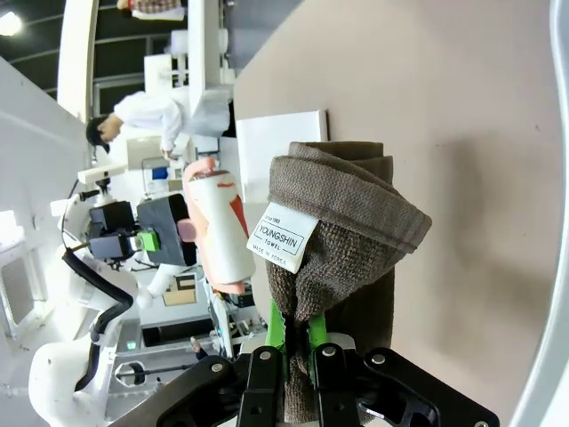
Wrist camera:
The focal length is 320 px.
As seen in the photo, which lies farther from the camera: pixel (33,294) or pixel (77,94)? Pixel (77,94)
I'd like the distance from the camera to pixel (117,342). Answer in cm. 493 cm
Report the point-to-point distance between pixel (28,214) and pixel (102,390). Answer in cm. 268 cm
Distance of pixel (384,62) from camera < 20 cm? No
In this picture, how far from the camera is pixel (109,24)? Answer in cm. 383 cm
